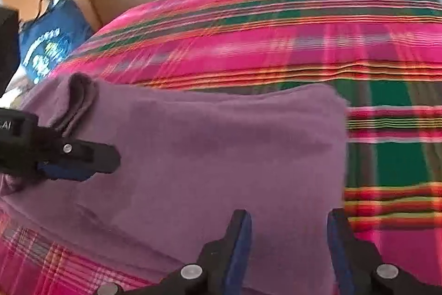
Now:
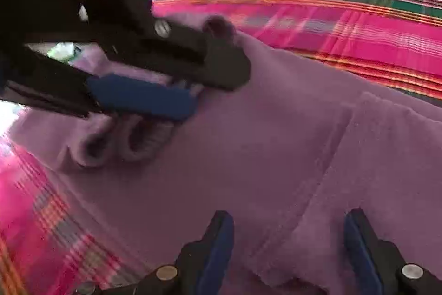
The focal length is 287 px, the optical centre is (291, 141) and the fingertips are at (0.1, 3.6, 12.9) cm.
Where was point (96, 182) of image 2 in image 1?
[23, 195]
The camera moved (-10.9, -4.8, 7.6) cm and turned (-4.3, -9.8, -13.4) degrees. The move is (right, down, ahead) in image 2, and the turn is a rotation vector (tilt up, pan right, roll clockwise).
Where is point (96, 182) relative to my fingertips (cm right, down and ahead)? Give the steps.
Match in image 1: (23, 195)
Lens distortion: too large to triangulate
Depth ≈ 15.1 cm
Right of the camera ≈ -12.5 cm
Down from the camera ≈ 2.6 cm
Offset = (right, down, depth) - fingertips = (-12.5, 2.6, 15.1) - (0.1, 3.6, 12.9) = (-12.6, -1.0, 2.2) cm
Between the fingers? no
